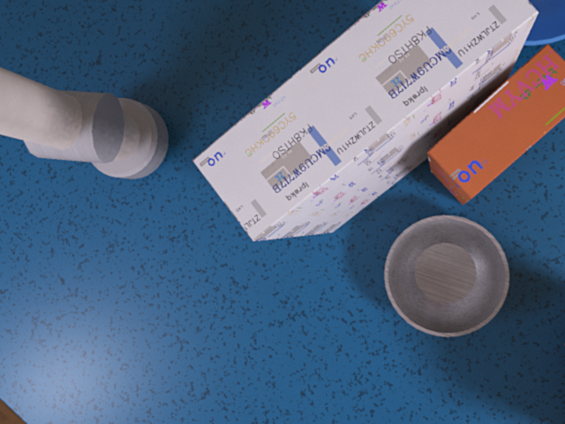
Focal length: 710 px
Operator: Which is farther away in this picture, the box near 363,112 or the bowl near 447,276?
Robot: bowl
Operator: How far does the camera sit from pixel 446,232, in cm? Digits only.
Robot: 61.4
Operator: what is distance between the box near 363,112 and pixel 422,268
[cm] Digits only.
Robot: 29.5
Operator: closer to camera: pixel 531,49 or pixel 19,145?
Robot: pixel 531,49
